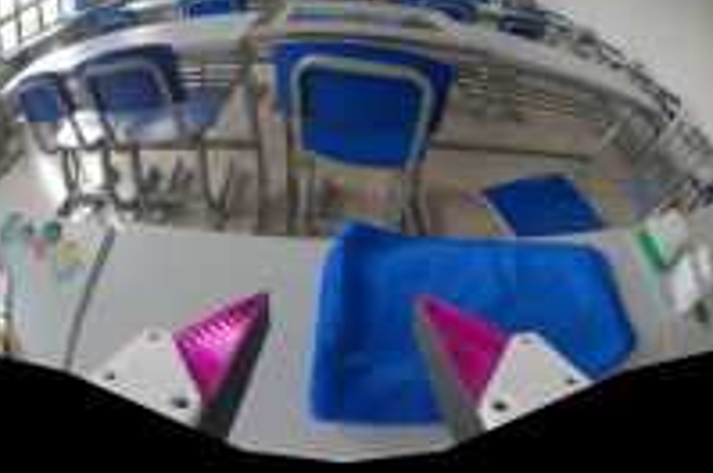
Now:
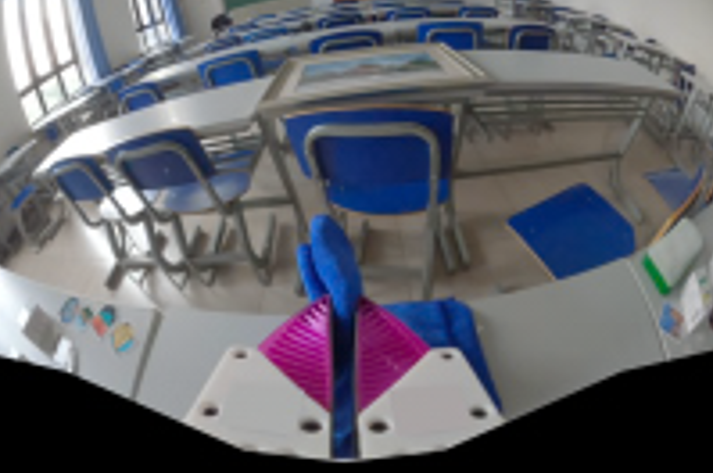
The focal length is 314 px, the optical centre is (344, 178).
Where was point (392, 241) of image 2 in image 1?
[353, 201]
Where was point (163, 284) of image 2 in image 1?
[111, 221]
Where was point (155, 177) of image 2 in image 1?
[122, 98]
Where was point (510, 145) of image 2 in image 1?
[480, 128]
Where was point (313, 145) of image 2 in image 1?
[301, 76]
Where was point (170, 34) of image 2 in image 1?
out of view
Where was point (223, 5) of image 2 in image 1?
out of view
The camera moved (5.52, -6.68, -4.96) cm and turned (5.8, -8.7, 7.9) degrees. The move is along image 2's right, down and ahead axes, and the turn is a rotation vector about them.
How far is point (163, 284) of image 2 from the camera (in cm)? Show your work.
In image 1: (111, 221)
Lens distortion: too large to triangulate
Estimated depth ≈ 137.1 cm
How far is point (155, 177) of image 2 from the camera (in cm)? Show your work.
In image 1: (122, 98)
Lens distortion: too large to triangulate
Estimated depth ≈ 88.1 cm
